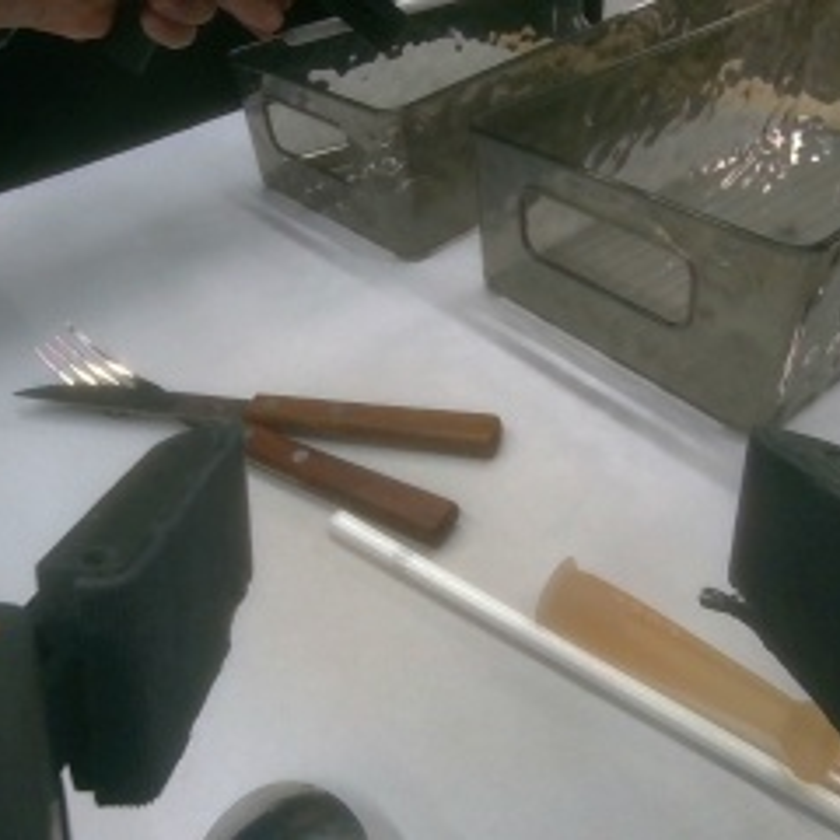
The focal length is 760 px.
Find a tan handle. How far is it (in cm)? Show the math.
Position in the image: (680, 666)
Opposite edges: (680, 698), (712, 644)
Size in pixels = sqrt((712 - 680)^2 + (698 - 644)^2) = 63 px
Physical size: about 1.7 cm
Distance = focal length * physical size / size in pixels = 760 * 1.7 / 63 = 20.5 cm
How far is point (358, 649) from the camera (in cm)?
22.2
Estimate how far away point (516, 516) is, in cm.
25.3
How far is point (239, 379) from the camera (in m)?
0.325
